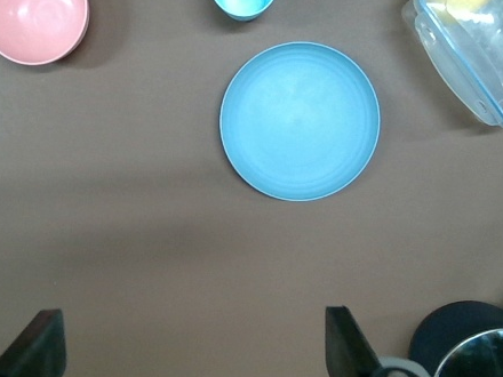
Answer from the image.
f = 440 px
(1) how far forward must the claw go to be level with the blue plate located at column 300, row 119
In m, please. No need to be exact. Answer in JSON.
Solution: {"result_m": 0.41}
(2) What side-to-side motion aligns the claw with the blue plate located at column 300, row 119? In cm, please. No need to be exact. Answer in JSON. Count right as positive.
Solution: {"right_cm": 11}
